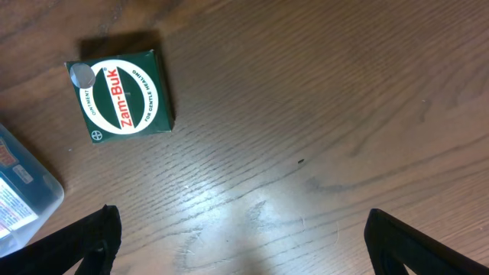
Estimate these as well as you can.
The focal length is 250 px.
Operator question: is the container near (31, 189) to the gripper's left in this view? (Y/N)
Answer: Y
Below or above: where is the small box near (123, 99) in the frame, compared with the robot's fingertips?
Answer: above
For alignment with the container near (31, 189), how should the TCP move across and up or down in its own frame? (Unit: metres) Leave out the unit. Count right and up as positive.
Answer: -0.173, -0.052
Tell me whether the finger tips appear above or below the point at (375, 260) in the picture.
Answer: above
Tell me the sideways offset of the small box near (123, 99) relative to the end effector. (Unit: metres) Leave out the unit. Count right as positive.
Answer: -0.087
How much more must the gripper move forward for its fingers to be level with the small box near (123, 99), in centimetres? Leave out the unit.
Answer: 10.3
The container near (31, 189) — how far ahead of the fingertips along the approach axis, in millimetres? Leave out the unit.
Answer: 92
